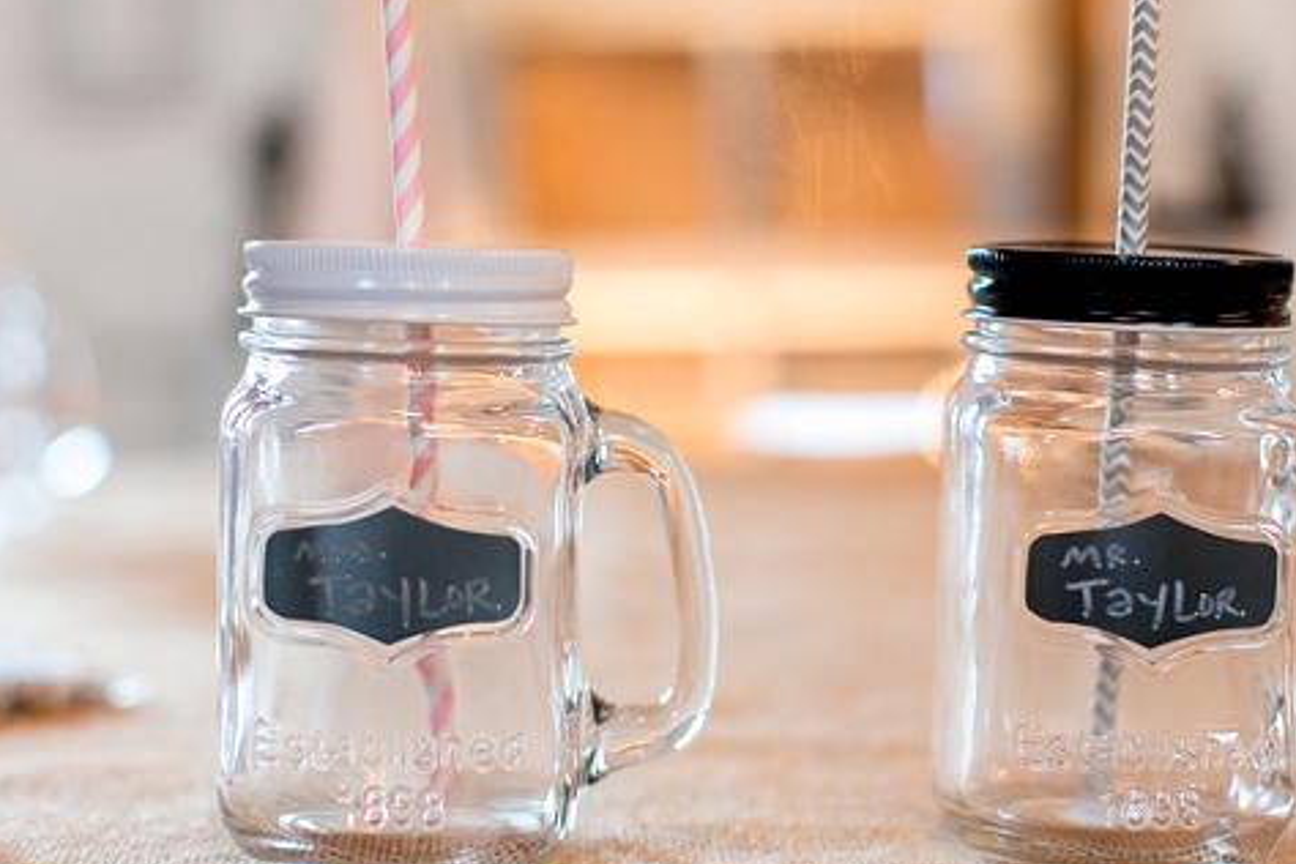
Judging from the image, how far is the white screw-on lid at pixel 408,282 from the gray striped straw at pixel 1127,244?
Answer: It's about 158 mm.
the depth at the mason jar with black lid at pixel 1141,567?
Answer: That's 628 mm.
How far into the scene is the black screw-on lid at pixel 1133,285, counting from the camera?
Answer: Estimated at 617 mm.
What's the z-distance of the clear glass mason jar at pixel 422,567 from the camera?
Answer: 620 mm.
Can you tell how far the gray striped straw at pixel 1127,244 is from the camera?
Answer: Close to 631 mm.
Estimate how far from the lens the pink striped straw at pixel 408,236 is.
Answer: It's 652 mm away.
